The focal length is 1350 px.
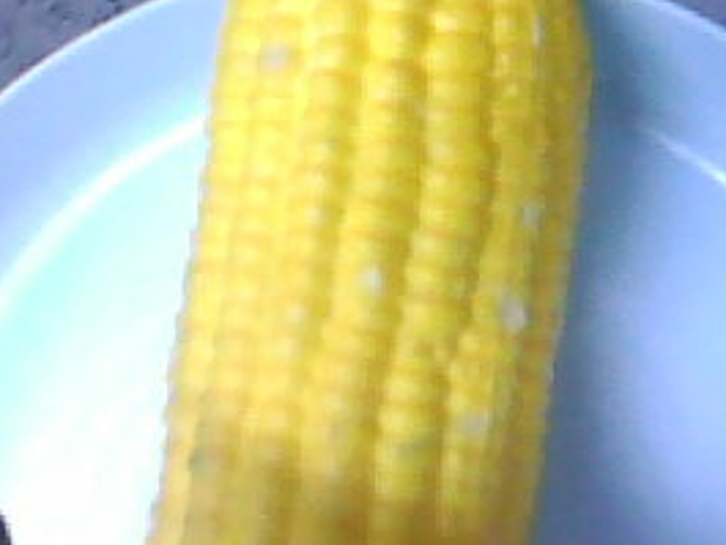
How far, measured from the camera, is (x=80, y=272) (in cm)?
22.2

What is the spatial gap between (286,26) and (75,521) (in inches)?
3.62

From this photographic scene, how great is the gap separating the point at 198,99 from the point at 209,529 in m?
0.08

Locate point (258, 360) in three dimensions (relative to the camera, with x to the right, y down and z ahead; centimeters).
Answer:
(-1.3, 1.1, 16.5)

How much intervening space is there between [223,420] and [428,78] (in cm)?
4.9

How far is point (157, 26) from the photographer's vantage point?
0.690ft

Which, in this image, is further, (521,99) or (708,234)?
(708,234)

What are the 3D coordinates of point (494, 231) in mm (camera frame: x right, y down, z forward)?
(16, -5, 166)

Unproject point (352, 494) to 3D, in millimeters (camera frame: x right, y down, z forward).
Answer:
(-1, 26, 161)

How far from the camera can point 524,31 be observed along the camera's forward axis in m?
0.17

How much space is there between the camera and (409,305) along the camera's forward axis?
0.16 meters

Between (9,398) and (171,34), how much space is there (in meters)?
0.06

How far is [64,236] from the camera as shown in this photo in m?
0.22

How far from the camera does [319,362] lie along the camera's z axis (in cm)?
16.2

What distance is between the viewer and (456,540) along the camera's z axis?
0.539 feet

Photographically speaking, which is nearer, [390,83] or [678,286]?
[390,83]

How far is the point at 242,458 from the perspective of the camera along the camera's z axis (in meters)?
0.16

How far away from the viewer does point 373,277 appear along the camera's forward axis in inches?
6.35

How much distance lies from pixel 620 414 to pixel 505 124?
0.06 meters

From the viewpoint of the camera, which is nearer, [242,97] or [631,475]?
[242,97]

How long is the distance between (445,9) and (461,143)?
0.02m
